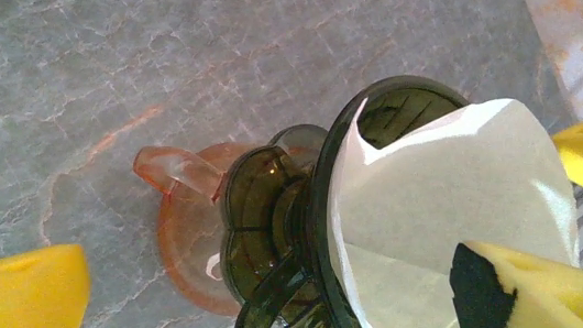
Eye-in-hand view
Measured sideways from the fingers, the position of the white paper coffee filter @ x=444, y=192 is 5.6 cm right.
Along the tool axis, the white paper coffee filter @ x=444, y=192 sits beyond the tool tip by 4.2 cm.
